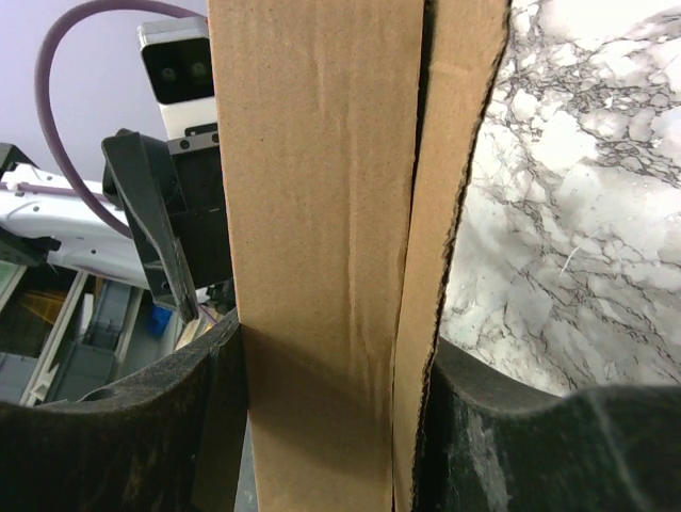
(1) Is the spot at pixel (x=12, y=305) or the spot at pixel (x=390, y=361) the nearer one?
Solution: The spot at pixel (x=390, y=361)
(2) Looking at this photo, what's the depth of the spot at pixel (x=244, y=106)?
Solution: Around 8.6 centimeters
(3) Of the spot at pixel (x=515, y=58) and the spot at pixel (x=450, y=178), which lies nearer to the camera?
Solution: The spot at pixel (x=450, y=178)
